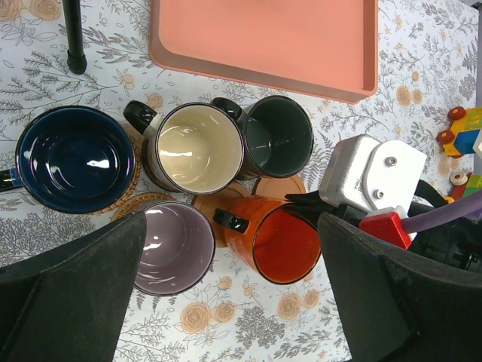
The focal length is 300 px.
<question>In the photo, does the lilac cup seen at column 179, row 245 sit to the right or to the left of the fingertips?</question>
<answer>left</answer>
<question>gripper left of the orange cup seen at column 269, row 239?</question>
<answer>yes</answer>
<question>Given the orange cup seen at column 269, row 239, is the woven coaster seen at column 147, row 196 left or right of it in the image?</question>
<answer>left</answer>
